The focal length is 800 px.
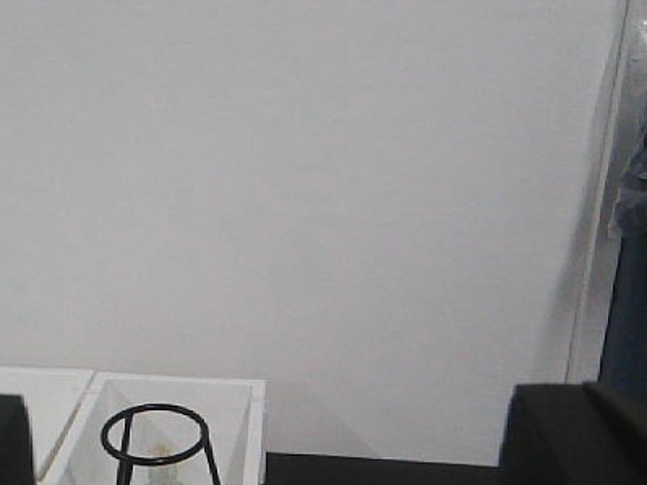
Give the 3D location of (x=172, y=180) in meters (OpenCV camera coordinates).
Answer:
(-0.139, -0.057, 0.733)

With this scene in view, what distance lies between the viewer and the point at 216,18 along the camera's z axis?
69.0 centimetres

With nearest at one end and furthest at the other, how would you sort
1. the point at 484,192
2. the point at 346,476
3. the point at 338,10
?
the point at 338,10 < the point at 484,192 < the point at 346,476

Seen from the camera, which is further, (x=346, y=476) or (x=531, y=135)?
(x=346, y=476)

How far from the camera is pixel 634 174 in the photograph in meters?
0.658

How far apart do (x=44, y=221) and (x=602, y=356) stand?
0.540 m

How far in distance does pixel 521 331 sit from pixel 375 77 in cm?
28.3

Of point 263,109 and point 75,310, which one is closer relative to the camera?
point 263,109

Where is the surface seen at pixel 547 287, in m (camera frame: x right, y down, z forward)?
(0.210, 0.043, 0.772)

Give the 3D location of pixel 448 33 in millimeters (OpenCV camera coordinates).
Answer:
(108, -181, 699)

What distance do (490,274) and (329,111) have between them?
21.7 cm

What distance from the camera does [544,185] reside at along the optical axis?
0.742 metres

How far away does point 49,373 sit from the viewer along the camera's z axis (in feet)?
2.365

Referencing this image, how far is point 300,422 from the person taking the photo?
2.671 feet

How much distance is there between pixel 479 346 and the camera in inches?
31.09

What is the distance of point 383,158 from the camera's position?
2.398 ft

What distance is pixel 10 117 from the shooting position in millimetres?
712

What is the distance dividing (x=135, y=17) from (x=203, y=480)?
39.6 centimetres

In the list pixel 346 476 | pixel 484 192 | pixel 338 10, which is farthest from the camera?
pixel 346 476

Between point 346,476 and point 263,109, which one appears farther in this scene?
point 346,476

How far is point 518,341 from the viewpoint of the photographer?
2.586 ft

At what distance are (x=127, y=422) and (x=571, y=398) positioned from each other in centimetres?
56.3

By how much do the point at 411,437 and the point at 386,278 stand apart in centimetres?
17.3
